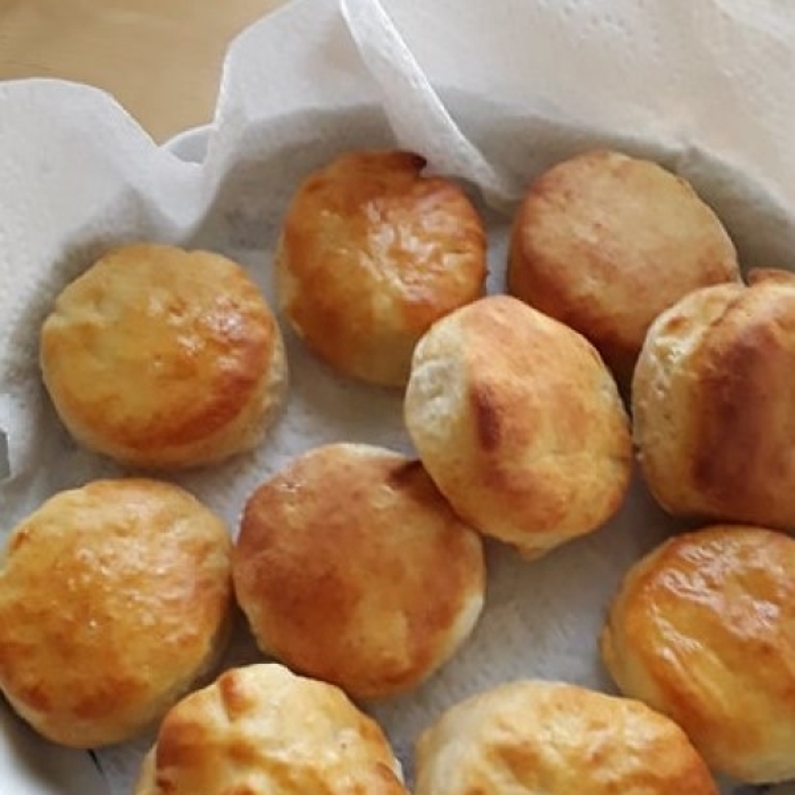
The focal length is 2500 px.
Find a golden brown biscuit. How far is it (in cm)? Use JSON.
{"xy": [520, 423], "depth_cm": 55.3}
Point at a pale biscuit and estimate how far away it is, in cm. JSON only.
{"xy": [163, 358], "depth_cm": 57.8}
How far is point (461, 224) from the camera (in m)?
0.60
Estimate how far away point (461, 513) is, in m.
0.56
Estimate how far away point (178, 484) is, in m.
0.59
